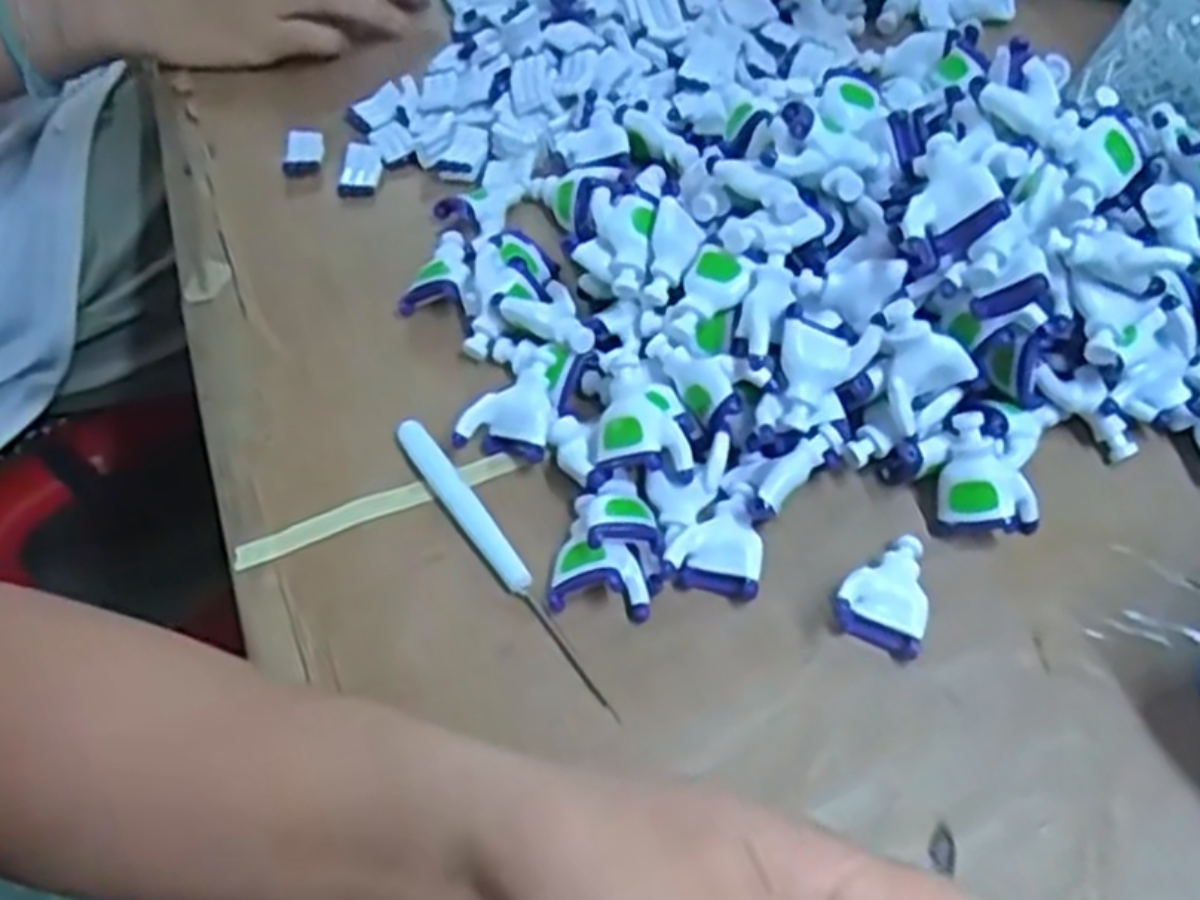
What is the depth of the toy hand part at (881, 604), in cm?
36.7
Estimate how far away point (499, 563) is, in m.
0.387
